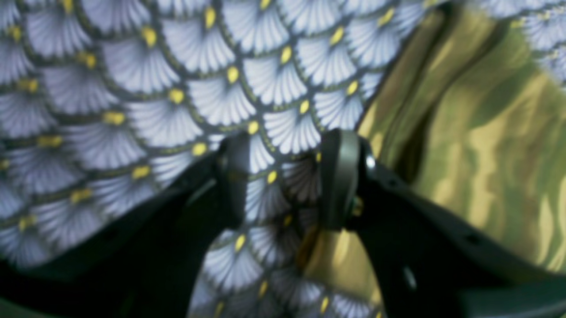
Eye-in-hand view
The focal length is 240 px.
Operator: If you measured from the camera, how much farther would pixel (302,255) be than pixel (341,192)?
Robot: 5 cm.
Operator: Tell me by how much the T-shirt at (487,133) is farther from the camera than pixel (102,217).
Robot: 3 cm.
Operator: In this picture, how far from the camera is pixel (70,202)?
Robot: 12 cm.
